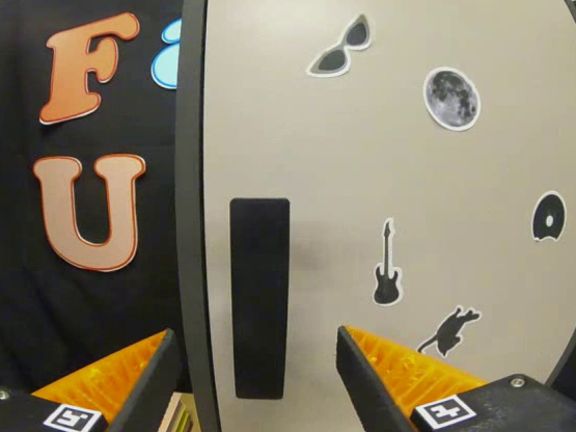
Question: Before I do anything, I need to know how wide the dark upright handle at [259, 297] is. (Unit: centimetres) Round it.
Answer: Approx. 3 cm

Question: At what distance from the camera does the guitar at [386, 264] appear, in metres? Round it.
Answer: Approx. 0.19 m

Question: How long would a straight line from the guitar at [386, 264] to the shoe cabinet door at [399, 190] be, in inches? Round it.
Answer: Approx. 2 in

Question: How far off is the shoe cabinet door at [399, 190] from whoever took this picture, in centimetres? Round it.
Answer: Approx. 19 cm

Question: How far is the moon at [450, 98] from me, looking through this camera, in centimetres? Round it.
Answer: Approx. 18 cm

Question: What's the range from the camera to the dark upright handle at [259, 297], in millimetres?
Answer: Approx. 174 mm

